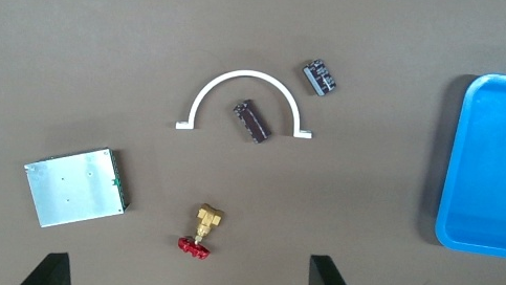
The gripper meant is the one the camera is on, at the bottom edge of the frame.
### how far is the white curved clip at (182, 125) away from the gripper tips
0.434 m.

